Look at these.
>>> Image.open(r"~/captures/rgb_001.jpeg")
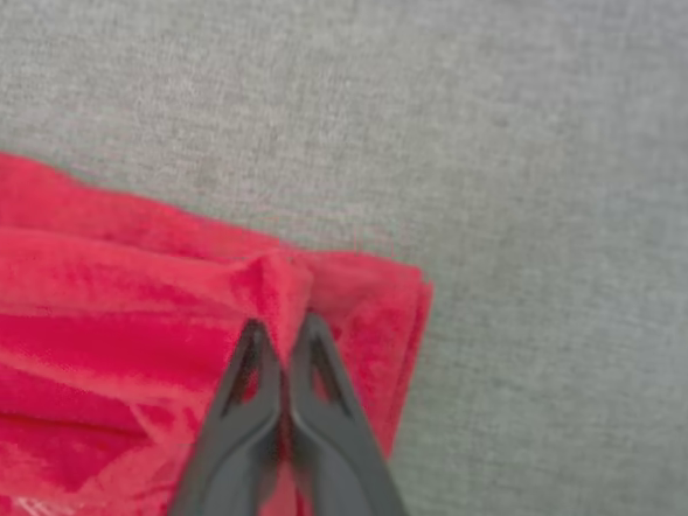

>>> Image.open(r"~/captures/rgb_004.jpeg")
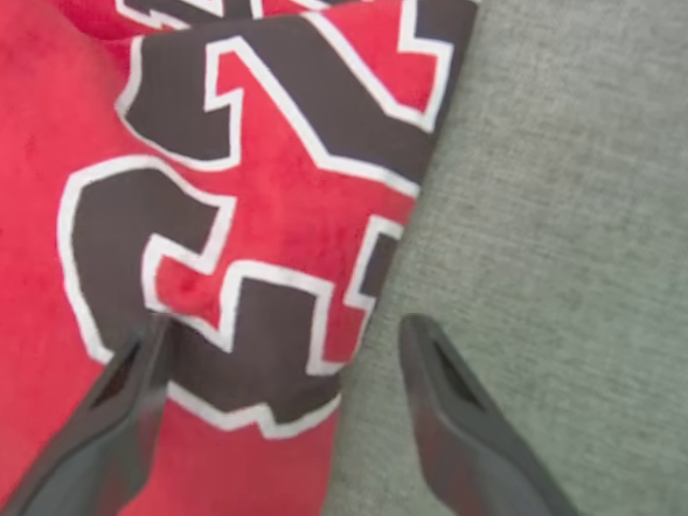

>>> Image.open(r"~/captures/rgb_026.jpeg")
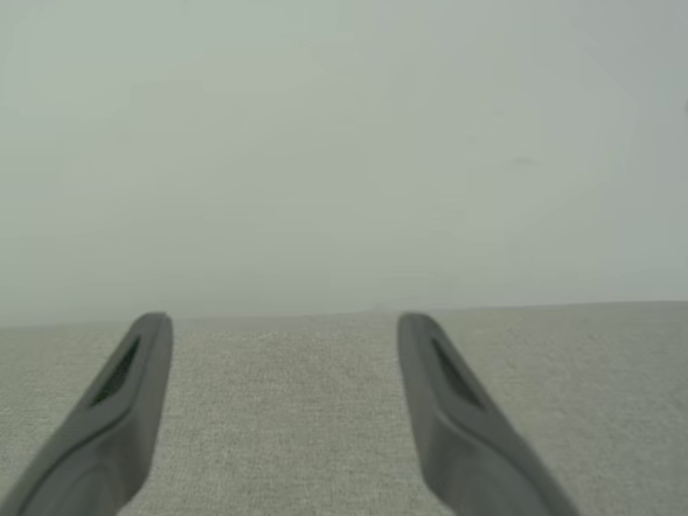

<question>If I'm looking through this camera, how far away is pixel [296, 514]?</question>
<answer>about 10.2 in</answer>
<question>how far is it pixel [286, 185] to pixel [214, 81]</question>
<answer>about 4.9 in</answer>
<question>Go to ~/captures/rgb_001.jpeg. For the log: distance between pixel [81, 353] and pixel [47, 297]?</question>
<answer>about 0.6 in</answer>
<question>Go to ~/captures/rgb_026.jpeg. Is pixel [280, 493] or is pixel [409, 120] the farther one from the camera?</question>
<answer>pixel [409, 120]</answer>
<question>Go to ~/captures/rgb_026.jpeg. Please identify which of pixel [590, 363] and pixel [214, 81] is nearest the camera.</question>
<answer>pixel [590, 363]</answer>
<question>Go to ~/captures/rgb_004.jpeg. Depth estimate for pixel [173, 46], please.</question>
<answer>about 4.6 in</answer>
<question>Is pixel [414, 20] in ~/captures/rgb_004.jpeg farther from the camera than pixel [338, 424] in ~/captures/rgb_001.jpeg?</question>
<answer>yes</answer>
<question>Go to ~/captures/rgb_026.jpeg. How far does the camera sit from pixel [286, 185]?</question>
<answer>about 23.5 in</answer>
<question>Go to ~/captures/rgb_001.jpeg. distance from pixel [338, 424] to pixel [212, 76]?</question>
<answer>about 4.6 in</answer>
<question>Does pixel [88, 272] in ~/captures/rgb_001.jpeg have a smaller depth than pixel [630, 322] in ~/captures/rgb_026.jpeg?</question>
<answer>yes</answer>
